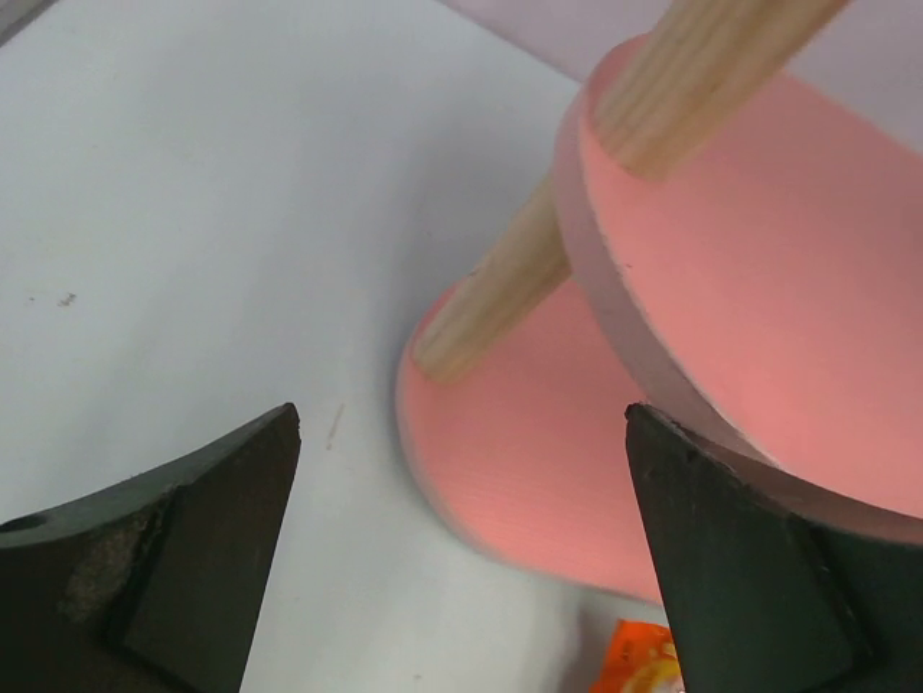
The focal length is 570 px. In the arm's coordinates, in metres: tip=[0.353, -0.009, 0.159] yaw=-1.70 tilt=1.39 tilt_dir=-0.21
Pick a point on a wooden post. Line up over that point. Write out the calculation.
Wooden post: at (710, 51)
Where the gripper would land: (344, 524)
Offset right in the picture ≈ 0.031 m
Offset up in the picture ≈ 0.066 m
Picture right, in the arm's axes = (cos(yaw), sin(yaw)) = (cos(-1.70), sin(-1.70)) = (-0.129, -0.992)
Picture up, in the arm's axes = (-sin(yaw), cos(yaw)) = (0.992, -0.129)
Move = offset right × picture right + offset up × picture up = 0.031 × (-0.129, -0.992) + 0.066 × (0.992, -0.129) = (0.061, -0.039) m
Target = tip + move = (0.353, -0.009) + (0.061, -0.039) = (0.414, -0.048) m
Distance to move = √(0.061² + (-0.039)²) = 0.072 m
Lined up before moving (within 0.02 m)? 0.072 ≥ 0.02, so no
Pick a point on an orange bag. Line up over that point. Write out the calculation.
Orange bag: at (642, 664)
Where the gripper would land: (344, 524)
Offset right in the picture ≈ 0.138 m
Offset up in the picture ≈ -0.061 m
Picture right, in the arm's axes = (cos(yaw), sin(yaw)) = (cos(-1.70), sin(-1.70)) = (-0.129, -0.992)
Picture up, in the arm's axes = (-sin(yaw), cos(yaw)) = (0.992, -0.129)
Move = offset right × picture right + offset up × picture up = 0.138 × (-0.129, -0.992) + (-0.061) × (0.992, -0.129) = (-0.078, -0.129) m
Target = tip + move = (0.353, -0.009) + (-0.078, -0.129) = (0.275, -0.138) m
Distance to move = √((-0.078)² + (-0.129)²) = 0.151 m
Lined up before moving (within 0.02 m)? 0.151 ≥ 0.02, so no
